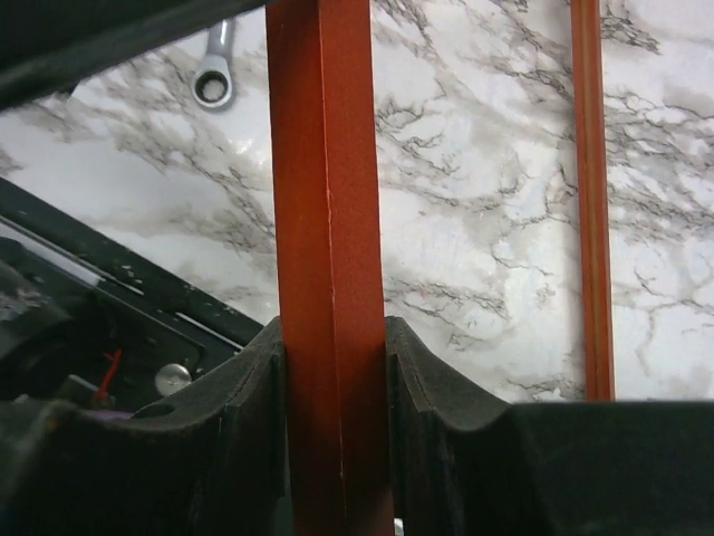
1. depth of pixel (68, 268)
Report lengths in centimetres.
37.8 cm
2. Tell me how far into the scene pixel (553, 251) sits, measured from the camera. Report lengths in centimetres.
37.7 cm
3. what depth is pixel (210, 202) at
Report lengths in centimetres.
37.6 cm
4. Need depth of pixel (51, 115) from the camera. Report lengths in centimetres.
37.6 cm
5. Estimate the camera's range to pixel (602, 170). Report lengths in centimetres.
37.0 cm
